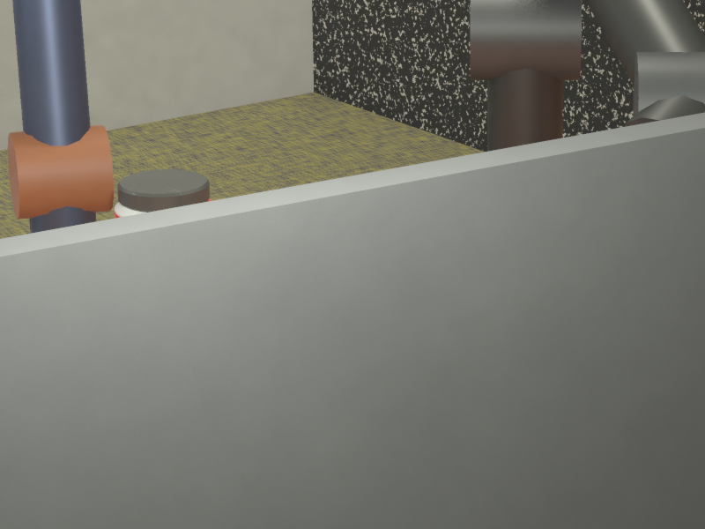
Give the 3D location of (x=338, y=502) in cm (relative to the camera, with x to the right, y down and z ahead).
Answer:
(-0.6, 9.7, 99.0)

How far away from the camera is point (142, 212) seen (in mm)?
1847

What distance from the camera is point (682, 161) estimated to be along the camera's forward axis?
3.394 feet

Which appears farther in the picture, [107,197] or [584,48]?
[584,48]

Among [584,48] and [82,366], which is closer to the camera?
[82,366]

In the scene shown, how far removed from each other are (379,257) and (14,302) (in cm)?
15.6

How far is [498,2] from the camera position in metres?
2.149

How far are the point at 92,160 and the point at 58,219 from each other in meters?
0.057

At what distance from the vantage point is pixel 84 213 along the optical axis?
1.953 metres

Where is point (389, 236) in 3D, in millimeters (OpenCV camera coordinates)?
(15, -11, 968)

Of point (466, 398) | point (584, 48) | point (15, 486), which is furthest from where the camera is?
point (584, 48)

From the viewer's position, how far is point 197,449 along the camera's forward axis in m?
0.948

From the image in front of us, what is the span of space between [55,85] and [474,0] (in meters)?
0.421

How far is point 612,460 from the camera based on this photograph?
1059 mm

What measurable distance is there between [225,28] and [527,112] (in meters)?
3.630

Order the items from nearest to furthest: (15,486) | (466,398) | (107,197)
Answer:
(15,486) < (466,398) < (107,197)

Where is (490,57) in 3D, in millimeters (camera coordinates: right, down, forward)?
(122, -183, 2154)

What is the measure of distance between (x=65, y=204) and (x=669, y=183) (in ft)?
3.203

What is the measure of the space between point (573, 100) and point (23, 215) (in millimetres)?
3277

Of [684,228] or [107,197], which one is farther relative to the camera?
[107,197]

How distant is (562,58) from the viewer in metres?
2.150

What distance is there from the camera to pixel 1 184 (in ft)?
17.152

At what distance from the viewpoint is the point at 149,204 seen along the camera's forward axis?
184.0cm
